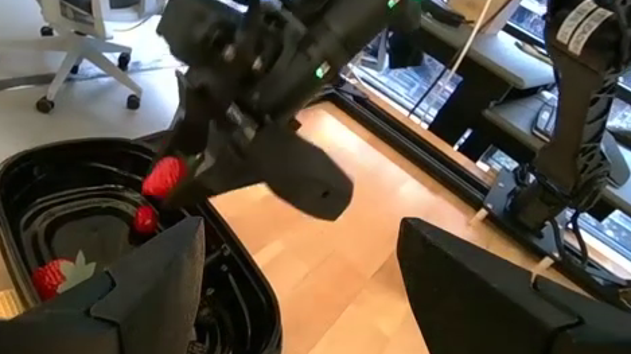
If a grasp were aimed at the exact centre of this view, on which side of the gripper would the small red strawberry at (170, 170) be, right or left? Left
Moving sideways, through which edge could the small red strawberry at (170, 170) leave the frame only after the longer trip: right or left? Right
